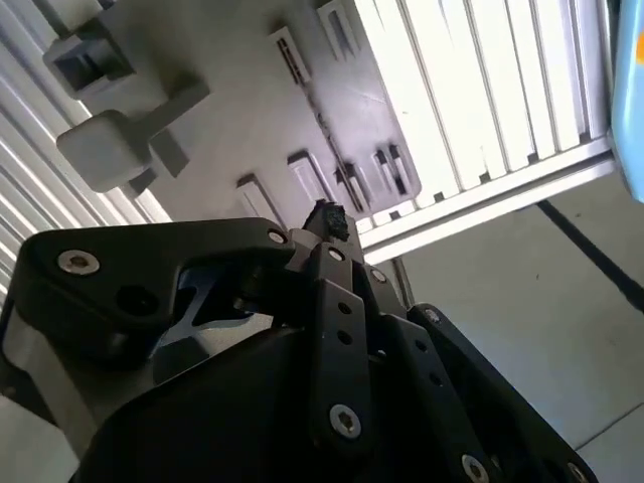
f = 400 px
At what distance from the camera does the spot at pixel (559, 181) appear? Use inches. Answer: Close to 12.9 inches.
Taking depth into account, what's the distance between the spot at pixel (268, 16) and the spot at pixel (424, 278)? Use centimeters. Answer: Just about 123.0 centimeters.
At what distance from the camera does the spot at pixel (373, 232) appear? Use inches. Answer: I'd say 14.1 inches.
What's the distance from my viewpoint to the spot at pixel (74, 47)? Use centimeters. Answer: 24.2 centimeters.
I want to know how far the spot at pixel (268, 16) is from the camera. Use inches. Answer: It's 10.4 inches away.
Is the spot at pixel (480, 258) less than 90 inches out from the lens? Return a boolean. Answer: True
